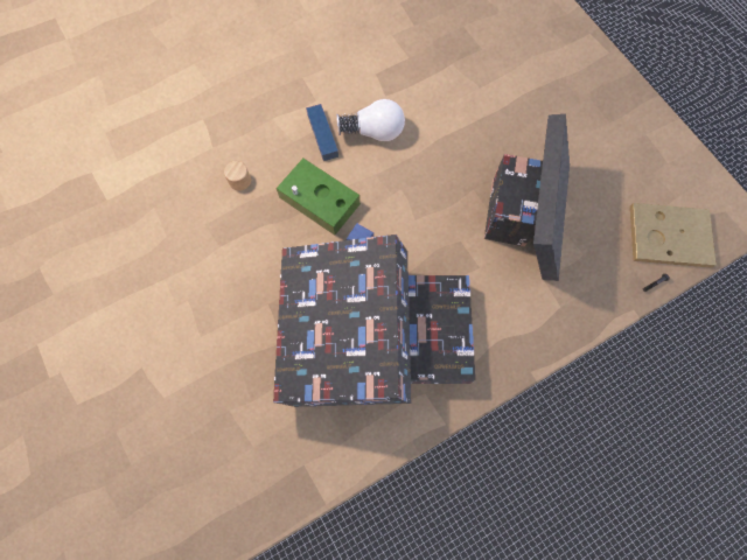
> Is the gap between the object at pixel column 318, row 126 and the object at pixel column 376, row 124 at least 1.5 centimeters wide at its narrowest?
No
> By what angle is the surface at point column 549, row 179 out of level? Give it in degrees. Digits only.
22
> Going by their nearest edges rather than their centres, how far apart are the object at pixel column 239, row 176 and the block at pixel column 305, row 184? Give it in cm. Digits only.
3.9
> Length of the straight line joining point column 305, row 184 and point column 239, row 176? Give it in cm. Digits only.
7.5
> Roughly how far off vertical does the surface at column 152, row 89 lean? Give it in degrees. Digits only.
90
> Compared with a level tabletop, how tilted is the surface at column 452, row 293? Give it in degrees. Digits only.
0
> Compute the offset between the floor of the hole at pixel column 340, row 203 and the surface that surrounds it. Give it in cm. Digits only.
0.9
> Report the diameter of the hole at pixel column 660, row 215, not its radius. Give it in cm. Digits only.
1.2
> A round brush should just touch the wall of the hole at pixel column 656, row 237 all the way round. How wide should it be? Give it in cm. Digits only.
2.0
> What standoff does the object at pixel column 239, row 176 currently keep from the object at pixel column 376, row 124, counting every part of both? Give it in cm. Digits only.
11.2
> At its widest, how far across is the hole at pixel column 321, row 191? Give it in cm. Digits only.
1.8
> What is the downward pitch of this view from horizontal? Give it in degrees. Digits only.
71
